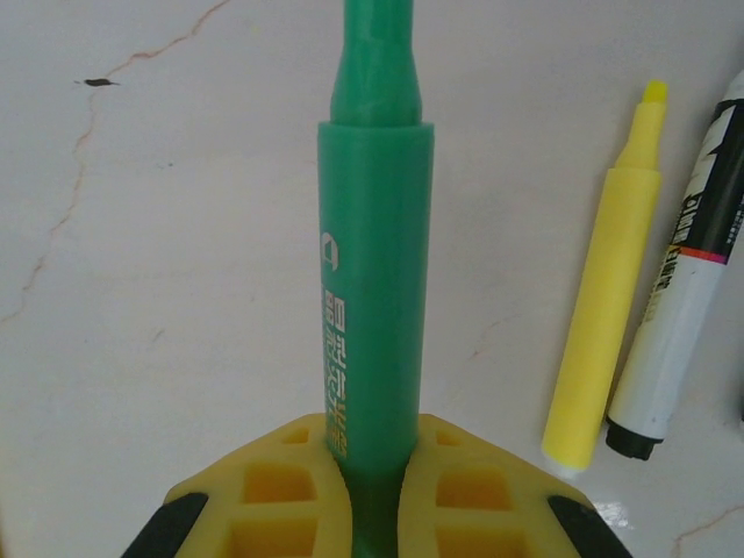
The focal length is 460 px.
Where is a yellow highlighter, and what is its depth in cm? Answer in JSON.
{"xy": [634, 180], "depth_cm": 13.1}
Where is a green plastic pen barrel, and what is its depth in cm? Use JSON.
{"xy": [376, 145], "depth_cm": 5.5}
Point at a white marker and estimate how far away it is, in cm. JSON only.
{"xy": [709, 223], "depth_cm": 12.9}
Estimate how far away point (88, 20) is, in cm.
17.2
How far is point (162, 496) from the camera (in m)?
0.190
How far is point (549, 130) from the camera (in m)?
0.145
